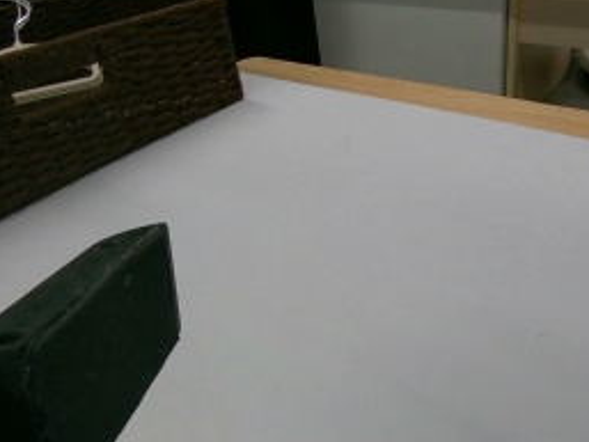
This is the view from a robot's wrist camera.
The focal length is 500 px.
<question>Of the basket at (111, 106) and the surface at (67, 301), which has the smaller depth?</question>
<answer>It's the surface at (67, 301).</answer>
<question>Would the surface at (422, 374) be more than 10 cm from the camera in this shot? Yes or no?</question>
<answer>yes</answer>
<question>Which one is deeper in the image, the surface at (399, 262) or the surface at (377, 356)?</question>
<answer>The farther one is the surface at (399, 262).</answer>
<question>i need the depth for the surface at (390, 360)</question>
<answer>The camera is 25.8 cm from the surface at (390, 360).</answer>
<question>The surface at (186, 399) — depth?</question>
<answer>Estimated at 26.8 cm.</answer>
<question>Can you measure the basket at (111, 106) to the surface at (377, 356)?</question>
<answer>Roughly 35.9 cm in a straight line.</answer>
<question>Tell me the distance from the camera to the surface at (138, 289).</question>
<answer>Somewhere near 8.4 cm.</answer>
